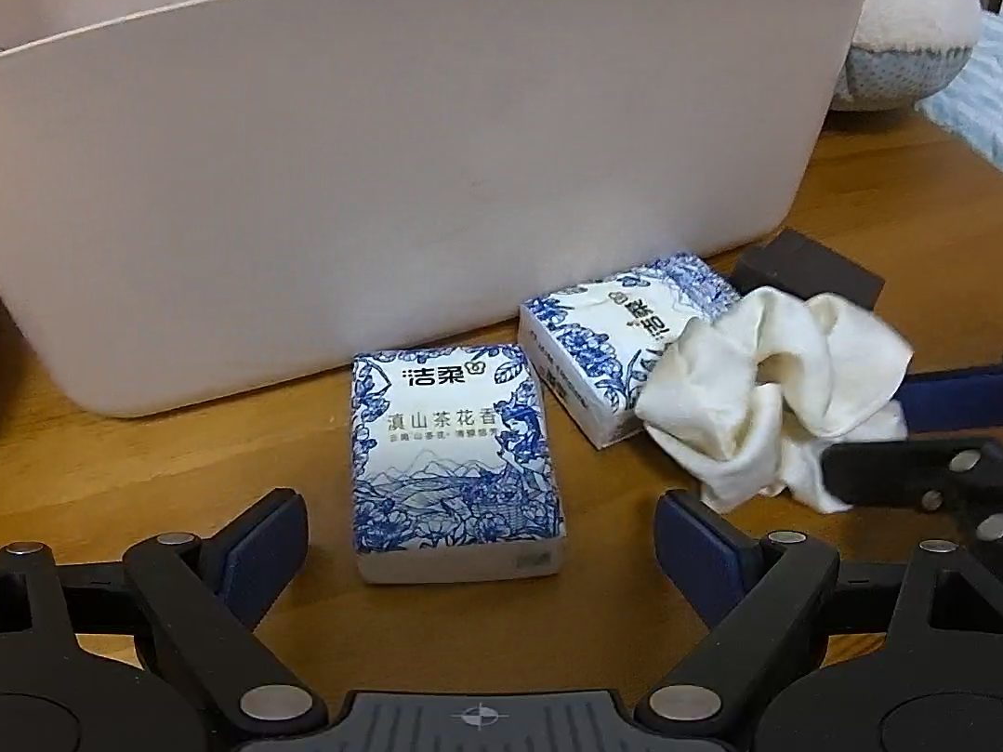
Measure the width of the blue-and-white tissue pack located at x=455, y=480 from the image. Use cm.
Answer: That'd be about 4.6 cm.
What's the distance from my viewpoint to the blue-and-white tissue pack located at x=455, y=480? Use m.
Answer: It's roughly 0.155 m from the lens.
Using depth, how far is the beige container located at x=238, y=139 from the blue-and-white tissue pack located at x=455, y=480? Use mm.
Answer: Around 87 mm.
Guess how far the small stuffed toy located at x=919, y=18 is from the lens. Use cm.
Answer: About 26.6 cm from the camera.
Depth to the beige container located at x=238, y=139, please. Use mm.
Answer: The camera is 129 mm from the beige container located at x=238, y=139.
